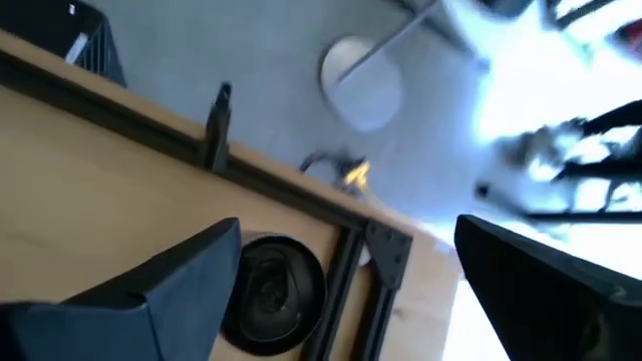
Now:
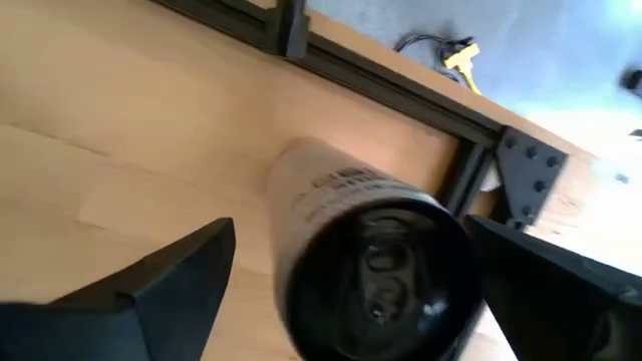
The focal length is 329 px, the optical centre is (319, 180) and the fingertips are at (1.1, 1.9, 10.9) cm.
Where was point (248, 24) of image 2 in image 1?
[184, 149]
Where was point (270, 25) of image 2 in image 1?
[200, 150]
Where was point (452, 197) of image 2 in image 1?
[338, 270]
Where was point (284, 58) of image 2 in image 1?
[211, 171]
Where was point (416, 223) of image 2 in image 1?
[290, 253]
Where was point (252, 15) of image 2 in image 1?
[188, 143]
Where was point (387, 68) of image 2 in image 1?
[283, 179]
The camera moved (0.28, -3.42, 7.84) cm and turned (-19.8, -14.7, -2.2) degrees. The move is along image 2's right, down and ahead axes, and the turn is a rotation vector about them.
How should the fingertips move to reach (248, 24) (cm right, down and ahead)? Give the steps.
In image 1: (184, 149)
Lens distortion: small
Corrected for the turn = (184, 149) rotated by (19.8, 14.7, 2.2) degrees = (271, 28)
Disparity in x = 271 - 248 = 23 px
Pixels from centre = 271 - 319 = -48 px
Depth = (focal length * move right - pixels from centre * move ahead) / disparity = (329 * 0.28 - (-48) * 7.84) / 23 = (92.12 - (-376.32)) / 23 = 468.44 / 23 = 20.4 cm
Right of the camera = (x - centre x) * depth / focal length = (248 - 319) * 20.4 / 329 = -4.4 cm
Down from the camera = (y - centre y) * depth / focal length = (24 - 180) * 20.4 / 329 = -9.7 cm
From the fingertips = (right, down, depth) - fingertips = (-4.4, -9.7, 20.4) - (1.1, 1.9, 10.9) = (-5.5, -11.6, 9.5) cm
Between the fingers? no
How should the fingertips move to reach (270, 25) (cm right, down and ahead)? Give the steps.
In image 1: (200, 150)
Lens distortion: small, but the point shifts too little to triangulate reliably
Estimated depth ~ 19.3 cm
Right of the camera = (x - centre x) * depth / focal length = (270 - 319) * 19.3 / 329 = -2.9 cm
Down from the camera = (y - centre y) * depth / focal length = (25 - 180) * 19.3 / 329 = -9.1 cm
From the fingertips = (right, down, depth) - fingertips = (-2.9, -9.1, 19.3) - (1.1, 1.9, 10.9) = (-4.0, -11.0, 8.4) cm
Between the fingers? no
